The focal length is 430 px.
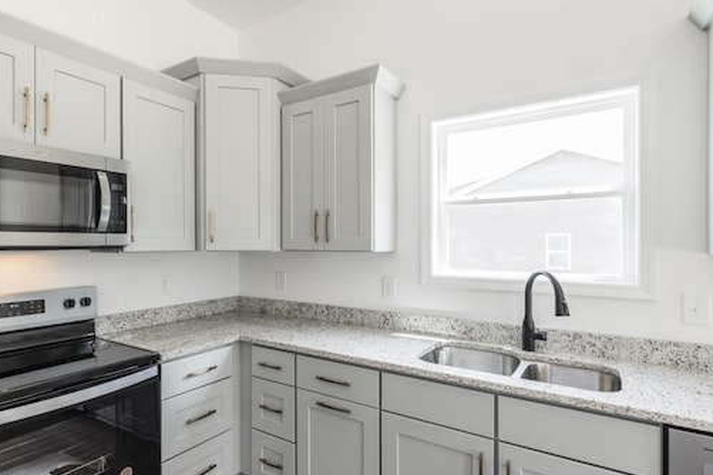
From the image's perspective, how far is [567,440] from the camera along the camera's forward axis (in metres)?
1.48

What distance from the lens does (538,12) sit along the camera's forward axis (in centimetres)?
213

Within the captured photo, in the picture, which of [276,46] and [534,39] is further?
[276,46]

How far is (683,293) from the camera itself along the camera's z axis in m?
1.84

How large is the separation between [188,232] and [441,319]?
1.46 m

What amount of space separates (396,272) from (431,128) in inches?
32.2

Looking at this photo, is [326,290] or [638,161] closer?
[638,161]

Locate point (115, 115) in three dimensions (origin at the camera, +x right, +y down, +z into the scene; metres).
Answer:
(-1.14, -0.58, 1.94)

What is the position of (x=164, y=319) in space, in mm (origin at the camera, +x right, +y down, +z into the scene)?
(-1171, 497, 2486)

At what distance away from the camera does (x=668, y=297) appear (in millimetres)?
1872

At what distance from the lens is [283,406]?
82.3 inches

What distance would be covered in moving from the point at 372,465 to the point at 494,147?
167cm

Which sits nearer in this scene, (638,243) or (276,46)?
(638,243)

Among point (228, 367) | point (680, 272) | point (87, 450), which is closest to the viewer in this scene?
point (87, 450)

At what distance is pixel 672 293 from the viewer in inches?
73.4

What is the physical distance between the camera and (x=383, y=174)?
2.32 meters

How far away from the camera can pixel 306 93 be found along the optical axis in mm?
2403

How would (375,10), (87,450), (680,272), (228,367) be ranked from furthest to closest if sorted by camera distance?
(375,10), (228,367), (680,272), (87,450)

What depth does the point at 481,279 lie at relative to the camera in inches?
87.3

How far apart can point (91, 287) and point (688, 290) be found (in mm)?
2694

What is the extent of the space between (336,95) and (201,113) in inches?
29.9

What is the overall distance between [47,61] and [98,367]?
4.15ft

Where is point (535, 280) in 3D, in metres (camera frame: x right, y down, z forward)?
(0.84, 0.21, 2.11)
